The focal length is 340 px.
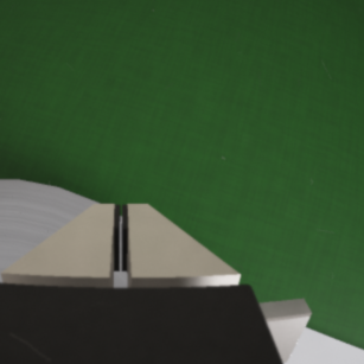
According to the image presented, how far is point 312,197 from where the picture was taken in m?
0.20

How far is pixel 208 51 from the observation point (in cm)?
22.2

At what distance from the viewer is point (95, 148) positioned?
0.20m

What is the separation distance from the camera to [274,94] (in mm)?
217

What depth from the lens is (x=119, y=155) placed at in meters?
0.20

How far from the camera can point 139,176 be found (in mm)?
196
